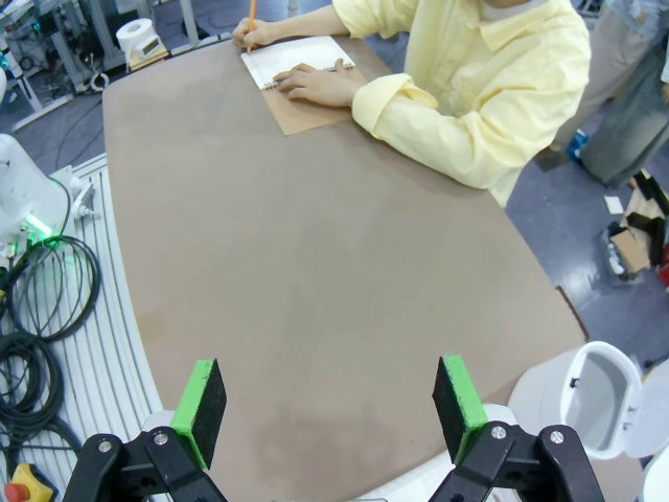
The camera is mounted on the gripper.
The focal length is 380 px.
Taking 40 centimeters as the threshold, is the surface at column 113, row 378 beyond it from the camera?
=> yes
In this picture, how far from the camera is the surface at column 640, row 321? Report lengths in centimetres.
=> around 149.8 centimeters
Which has the larger depth value, the surface at column 195, row 226 or the surface at column 267, row 375?
=> the surface at column 195, row 226
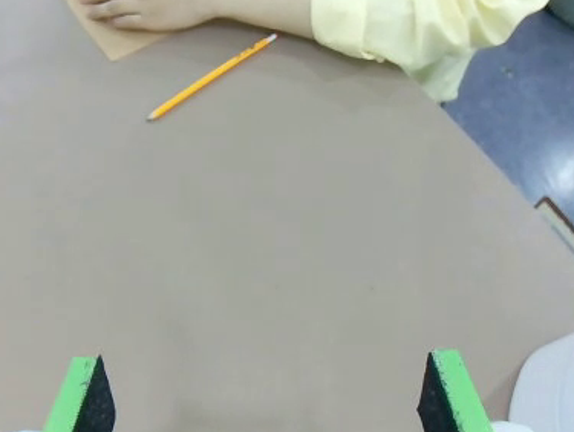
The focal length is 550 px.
Taking 96 centimeters as the threshold, is the surface at column 459, row 46 beyond it from the camera?
=> no
In this picture, how far from the camera is the surface at column 181, row 192? Report lengths in centimetres.
=> around 52.6 centimeters
Which has the larger depth value, the surface at column 104, row 311 or the surface at column 481, row 153?
=> the surface at column 481, row 153
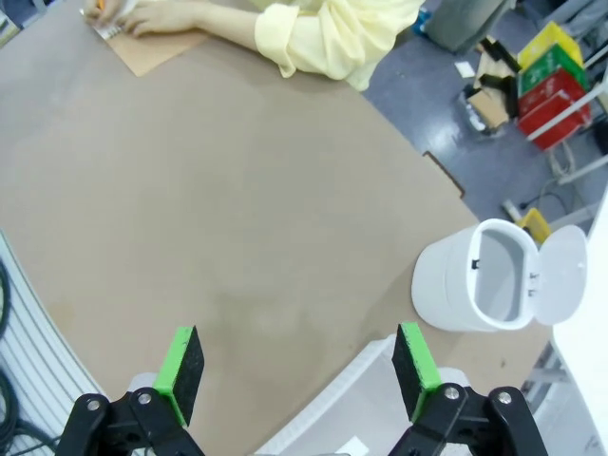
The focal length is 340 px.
Taking 100 centimeters as the threshold, is the surface at column 572, row 337 beyond it from the camera?
=> no
In this picture, how far from the camera is the surface at column 522, row 50? Report lengths in centimetres.
=> around 210.4 centimeters
Which has the larger depth value, the surface at column 504, row 33 or the surface at column 59, row 382?
=> the surface at column 504, row 33
